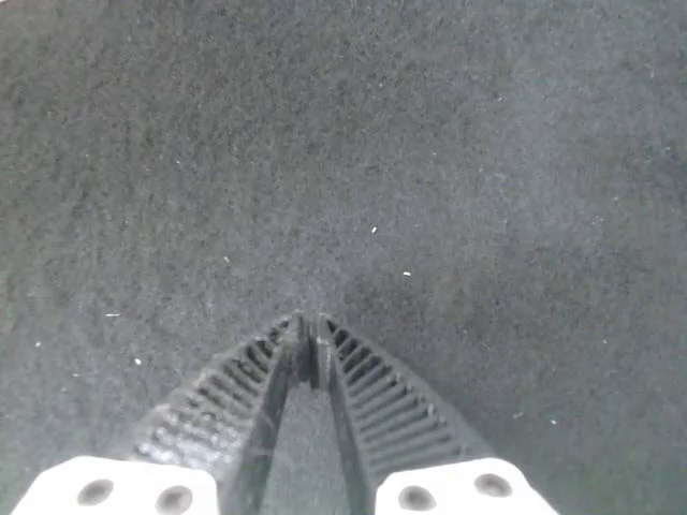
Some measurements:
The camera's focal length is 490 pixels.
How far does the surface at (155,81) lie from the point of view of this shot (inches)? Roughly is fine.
About 6 inches.
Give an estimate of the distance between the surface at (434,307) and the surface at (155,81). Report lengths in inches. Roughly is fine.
About 4 inches.
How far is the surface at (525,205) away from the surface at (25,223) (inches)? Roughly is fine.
About 6 inches.
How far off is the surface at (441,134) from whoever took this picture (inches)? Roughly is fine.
About 6 inches.
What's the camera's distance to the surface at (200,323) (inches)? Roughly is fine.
About 6 inches.
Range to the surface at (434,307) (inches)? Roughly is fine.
About 6 inches.
